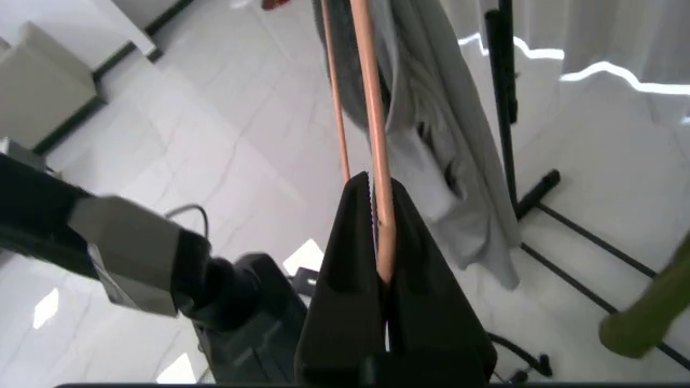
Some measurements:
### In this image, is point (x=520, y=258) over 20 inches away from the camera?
Yes.

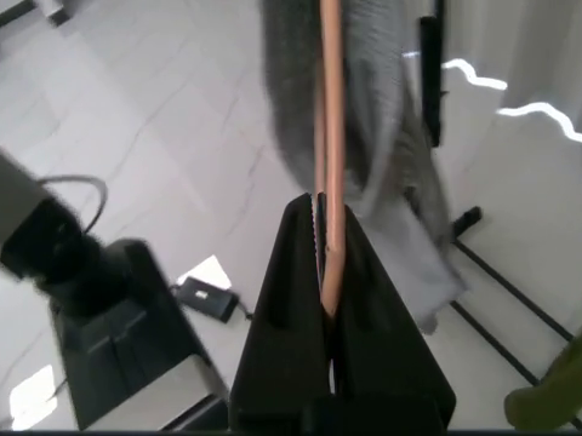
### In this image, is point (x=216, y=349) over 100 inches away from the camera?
No.

